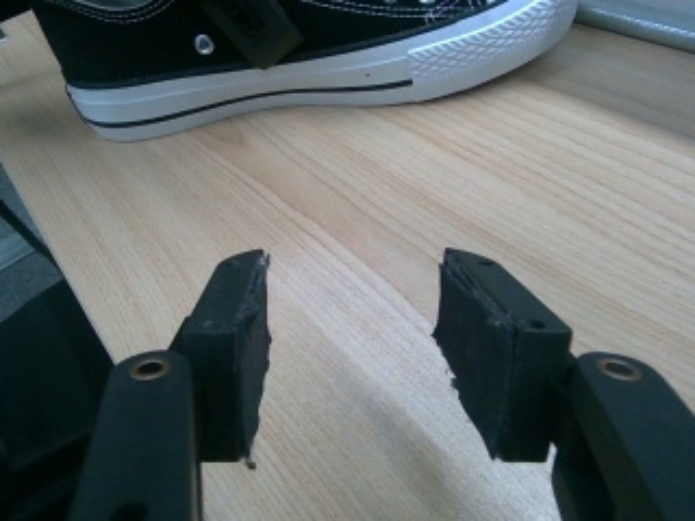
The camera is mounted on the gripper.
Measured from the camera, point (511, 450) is 80 mm away.
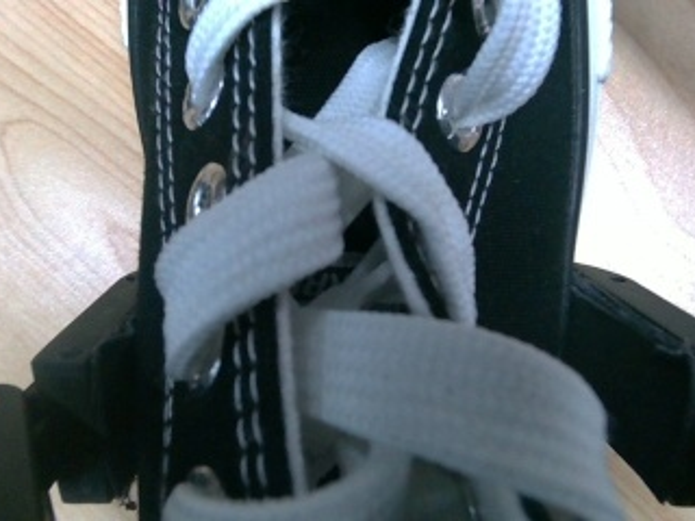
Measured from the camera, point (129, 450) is 67 mm away.
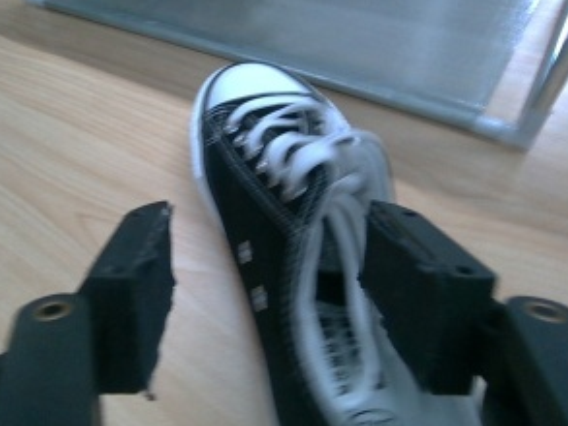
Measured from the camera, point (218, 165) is 205 mm away.
